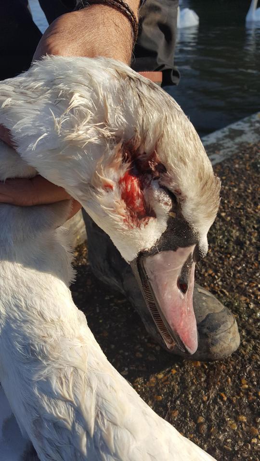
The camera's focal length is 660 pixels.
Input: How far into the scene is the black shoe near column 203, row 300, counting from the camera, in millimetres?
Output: approx. 910 millimetres
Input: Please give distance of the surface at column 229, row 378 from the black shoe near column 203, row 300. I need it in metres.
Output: approx. 0.116 metres
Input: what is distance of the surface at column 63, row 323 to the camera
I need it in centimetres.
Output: approx. 57.7 centimetres
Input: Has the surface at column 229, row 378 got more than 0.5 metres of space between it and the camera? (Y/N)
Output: Y
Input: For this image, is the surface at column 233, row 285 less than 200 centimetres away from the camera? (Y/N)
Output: Y
